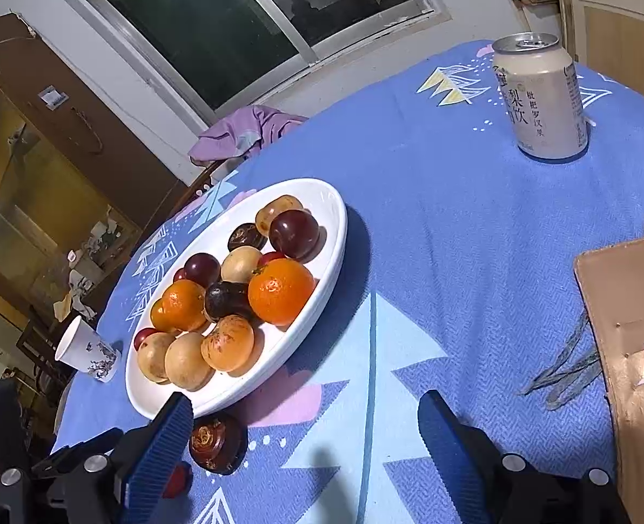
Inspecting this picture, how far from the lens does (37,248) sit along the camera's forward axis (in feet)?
4.305

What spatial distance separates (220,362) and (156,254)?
440 millimetres

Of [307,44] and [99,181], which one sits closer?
[99,181]

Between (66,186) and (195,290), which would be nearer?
(195,290)

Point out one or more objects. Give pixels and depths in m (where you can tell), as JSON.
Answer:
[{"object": "white oval plate", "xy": [332, 240]}, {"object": "small red fruit", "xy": [175, 480]}, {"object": "white paper cup", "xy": [86, 351], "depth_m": 0.345}, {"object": "dark brown fruit", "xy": [215, 442], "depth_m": 0.176}, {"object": "drink can", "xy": [539, 98], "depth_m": 0.169}]

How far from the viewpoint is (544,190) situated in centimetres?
19.1

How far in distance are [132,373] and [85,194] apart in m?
1.157

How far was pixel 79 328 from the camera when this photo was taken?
345 mm

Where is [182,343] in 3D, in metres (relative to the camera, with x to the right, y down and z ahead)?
(-0.107, 0.060, 0.234)

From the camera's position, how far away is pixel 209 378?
236 mm

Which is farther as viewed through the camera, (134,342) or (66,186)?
(66,186)

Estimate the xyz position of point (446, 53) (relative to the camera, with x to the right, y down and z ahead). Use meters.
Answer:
(0.205, -0.350, 0.445)

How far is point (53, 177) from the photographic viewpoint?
40.65 inches

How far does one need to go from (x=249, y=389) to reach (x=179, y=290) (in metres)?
0.134

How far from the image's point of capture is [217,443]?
175mm

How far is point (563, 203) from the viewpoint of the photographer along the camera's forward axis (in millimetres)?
175

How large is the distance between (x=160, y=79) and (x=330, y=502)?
5.240 ft

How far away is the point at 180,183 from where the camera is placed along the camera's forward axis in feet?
4.785
